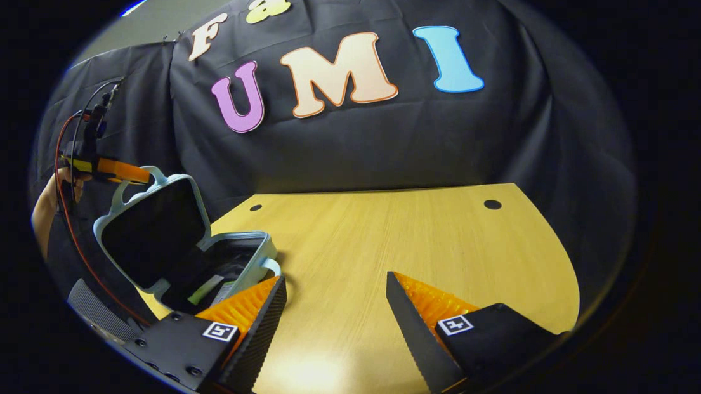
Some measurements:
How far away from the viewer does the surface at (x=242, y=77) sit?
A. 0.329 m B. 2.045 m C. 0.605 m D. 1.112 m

C.

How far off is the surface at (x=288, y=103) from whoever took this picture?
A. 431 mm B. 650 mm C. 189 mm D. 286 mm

B.

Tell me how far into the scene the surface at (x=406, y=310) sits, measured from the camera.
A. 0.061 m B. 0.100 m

B.

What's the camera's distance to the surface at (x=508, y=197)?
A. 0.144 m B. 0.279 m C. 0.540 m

C.

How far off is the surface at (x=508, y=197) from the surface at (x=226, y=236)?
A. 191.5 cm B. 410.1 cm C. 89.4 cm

C.

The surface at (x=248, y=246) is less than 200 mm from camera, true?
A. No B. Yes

A.

